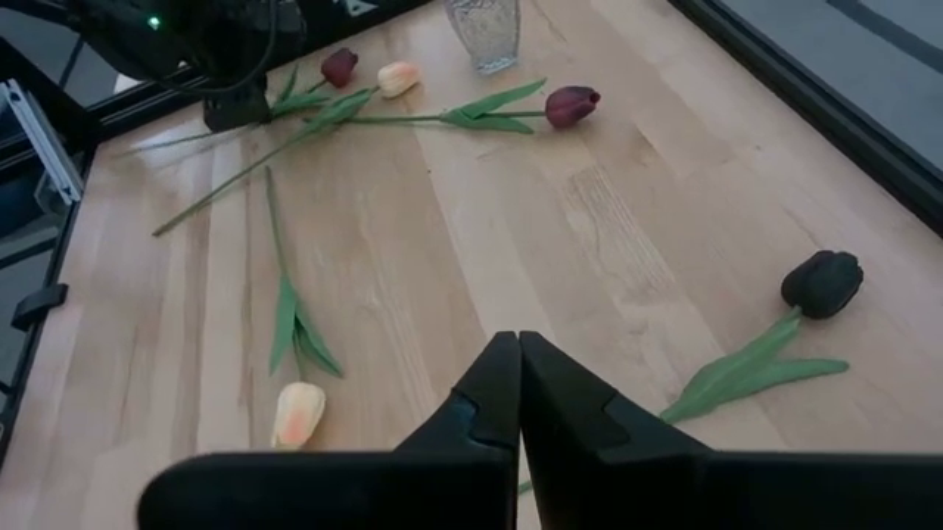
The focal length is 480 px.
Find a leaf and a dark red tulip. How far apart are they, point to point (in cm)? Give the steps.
Leaf: at (286, 306), depth ≈ 38.9 cm
Dark red tulip: at (570, 102), depth ≈ 41.5 cm
Difference across the image ≈ 29.7 cm
Depth difference = 41.5 − 38.9 = 2.6 cm
Distance = √(difference across the image² + depth difference²) = √(29.7² + 2.6²) = 29.8 cm
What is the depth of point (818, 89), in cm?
37.0
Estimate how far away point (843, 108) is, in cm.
35.4
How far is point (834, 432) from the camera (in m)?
0.262
